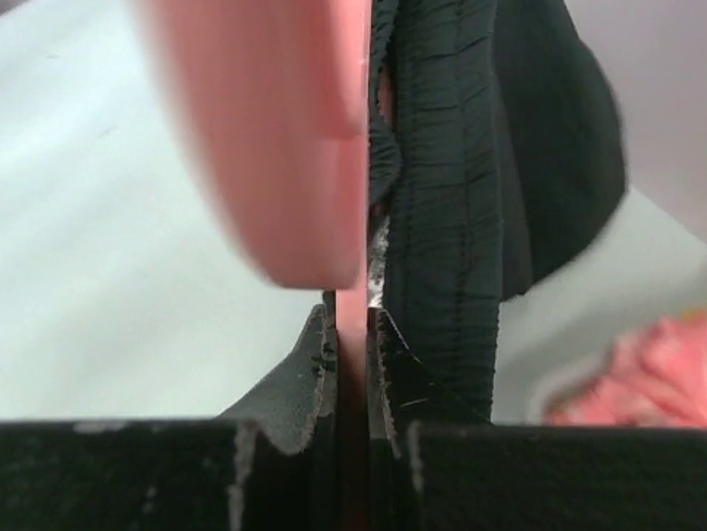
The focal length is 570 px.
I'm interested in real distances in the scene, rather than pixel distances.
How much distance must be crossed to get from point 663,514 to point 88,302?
0.60m

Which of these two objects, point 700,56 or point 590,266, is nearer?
point 700,56

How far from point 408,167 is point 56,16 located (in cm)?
73.6

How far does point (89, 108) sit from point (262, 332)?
34.4 centimetres

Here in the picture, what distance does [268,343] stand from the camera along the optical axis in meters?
0.54

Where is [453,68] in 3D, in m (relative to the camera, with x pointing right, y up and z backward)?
(0.029, 0.058, -0.165)

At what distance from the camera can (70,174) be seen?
61.8 cm

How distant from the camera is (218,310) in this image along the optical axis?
1.826 feet

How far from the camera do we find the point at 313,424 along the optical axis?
0.250 feet

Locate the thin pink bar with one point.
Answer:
[354, 192]

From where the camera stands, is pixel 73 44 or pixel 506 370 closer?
pixel 506 370

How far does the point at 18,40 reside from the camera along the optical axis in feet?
2.29

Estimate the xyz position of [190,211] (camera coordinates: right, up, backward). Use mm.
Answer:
(-171, 57, -601)

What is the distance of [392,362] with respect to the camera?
10.4 cm

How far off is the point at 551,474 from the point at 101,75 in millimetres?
753

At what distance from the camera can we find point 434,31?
0.17 m

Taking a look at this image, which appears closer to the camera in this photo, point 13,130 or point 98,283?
point 98,283

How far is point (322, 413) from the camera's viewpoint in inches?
3.22
